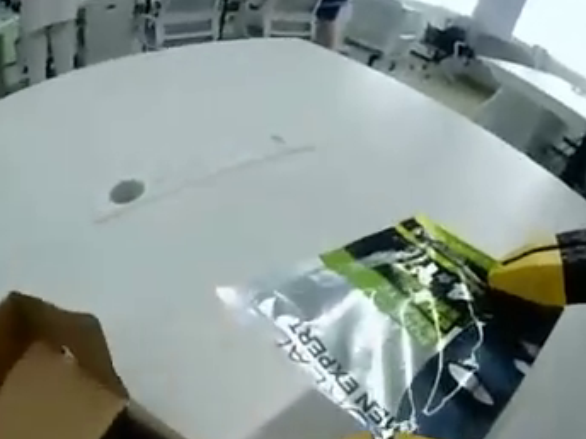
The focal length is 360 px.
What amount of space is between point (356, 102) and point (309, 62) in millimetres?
257

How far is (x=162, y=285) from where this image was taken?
284 millimetres

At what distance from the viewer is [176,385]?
22.0 centimetres

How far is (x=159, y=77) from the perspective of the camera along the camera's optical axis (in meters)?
0.652

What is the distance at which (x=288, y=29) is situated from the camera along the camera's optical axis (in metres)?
2.641

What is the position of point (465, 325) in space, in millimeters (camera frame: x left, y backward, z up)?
(-81, -152, -50)

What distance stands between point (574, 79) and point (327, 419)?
489.0 cm

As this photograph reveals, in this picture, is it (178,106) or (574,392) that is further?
(178,106)

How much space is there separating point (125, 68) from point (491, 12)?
4890mm

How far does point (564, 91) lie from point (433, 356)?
296.8 cm

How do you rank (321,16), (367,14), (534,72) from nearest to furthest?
(534,72), (321,16), (367,14)

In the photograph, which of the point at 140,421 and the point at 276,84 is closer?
the point at 140,421

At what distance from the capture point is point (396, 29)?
10.064 ft

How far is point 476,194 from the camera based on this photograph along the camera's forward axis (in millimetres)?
462

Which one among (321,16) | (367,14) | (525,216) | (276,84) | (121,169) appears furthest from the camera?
(367,14)

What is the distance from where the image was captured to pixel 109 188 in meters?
0.374

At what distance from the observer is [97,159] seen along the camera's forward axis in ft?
1.367

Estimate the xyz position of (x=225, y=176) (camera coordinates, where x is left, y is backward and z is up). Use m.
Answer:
(0.078, -0.409, 0.051)

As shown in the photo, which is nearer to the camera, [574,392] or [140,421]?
[140,421]

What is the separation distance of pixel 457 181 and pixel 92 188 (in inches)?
18.83

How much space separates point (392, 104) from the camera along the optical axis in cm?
68.2

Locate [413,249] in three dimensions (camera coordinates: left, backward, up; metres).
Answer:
(-0.070, -0.204, -0.017)

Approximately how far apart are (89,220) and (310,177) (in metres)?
0.254
